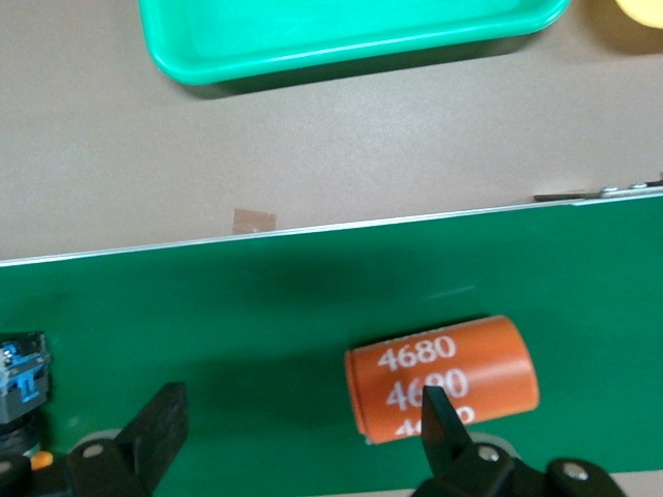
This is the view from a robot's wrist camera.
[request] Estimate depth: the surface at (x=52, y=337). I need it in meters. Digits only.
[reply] 0.215
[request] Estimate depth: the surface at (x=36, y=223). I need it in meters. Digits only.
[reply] 0.281
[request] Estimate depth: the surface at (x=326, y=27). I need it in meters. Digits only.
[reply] 0.254
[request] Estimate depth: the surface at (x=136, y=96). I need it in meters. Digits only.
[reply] 0.266
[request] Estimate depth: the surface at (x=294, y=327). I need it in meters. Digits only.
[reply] 0.210
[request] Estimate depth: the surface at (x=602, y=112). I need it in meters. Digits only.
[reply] 0.257
